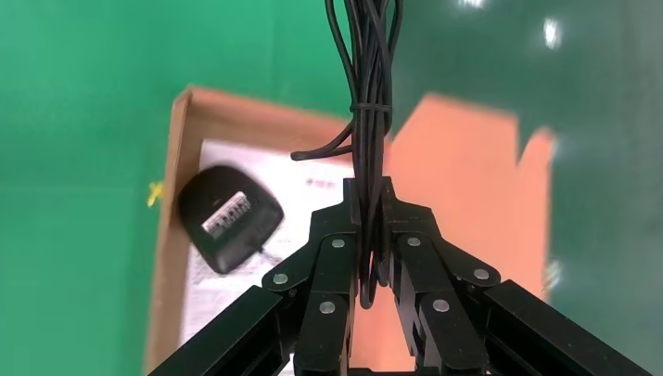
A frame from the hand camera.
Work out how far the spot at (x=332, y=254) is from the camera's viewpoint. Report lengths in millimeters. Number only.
110
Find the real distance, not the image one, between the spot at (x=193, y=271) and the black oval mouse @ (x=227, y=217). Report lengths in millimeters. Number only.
59
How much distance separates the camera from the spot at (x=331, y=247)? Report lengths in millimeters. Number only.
115
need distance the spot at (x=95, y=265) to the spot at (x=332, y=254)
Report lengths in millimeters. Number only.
244
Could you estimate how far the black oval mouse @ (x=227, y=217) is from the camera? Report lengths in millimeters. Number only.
304
